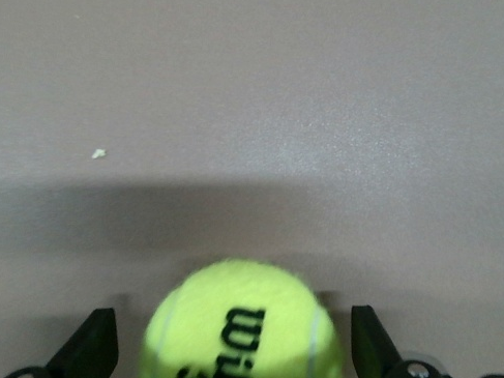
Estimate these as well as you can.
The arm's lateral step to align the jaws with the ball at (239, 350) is 0.4cm to the right.
